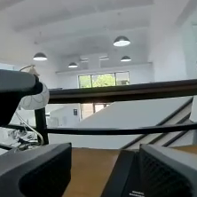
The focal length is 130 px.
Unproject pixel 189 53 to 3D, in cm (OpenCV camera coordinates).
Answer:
(217.0, -102.0, 269.0)

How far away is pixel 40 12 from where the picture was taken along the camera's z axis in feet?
12.940

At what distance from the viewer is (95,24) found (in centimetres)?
484.4

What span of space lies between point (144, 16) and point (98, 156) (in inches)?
209.13

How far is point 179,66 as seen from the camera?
3099 mm

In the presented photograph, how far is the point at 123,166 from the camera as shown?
14.80 inches

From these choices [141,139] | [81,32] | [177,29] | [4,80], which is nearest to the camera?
[4,80]

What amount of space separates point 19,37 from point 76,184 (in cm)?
652.9

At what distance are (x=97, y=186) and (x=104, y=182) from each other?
28mm

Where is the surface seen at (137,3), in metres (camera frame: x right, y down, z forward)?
(1.285, -3.126, 3.706)

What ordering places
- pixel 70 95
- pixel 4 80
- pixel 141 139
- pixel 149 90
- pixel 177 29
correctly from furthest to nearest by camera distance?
1. pixel 177 29
2. pixel 141 139
3. pixel 70 95
4. pixel 149 90
5. pixel 4 80

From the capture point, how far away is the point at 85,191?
370 millimetres

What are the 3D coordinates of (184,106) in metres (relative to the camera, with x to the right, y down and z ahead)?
(1.349, 0.147, 1.889)

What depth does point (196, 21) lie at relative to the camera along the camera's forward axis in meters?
2.580

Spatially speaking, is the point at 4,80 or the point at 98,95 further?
the point at 98,95

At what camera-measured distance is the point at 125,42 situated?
3955mm

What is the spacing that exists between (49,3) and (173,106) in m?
4.518

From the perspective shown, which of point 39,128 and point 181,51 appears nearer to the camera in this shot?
point 39,128

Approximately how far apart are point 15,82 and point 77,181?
0.389 metres

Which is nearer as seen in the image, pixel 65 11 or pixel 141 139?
pixel 141 139

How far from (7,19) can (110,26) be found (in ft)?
13.366

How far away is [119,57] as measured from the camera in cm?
621.8

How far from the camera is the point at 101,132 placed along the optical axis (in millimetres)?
736
